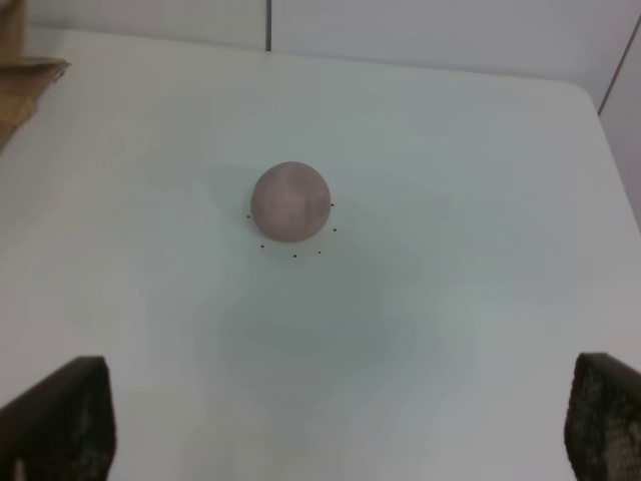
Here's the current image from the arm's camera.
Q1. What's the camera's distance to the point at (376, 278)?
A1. 479 mm

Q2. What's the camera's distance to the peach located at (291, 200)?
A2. 461 mm

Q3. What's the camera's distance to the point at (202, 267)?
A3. 478 mm

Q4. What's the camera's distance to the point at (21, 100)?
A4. 572 mm

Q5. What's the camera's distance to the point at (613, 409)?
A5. 103 mm

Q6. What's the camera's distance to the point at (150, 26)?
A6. 696 mm

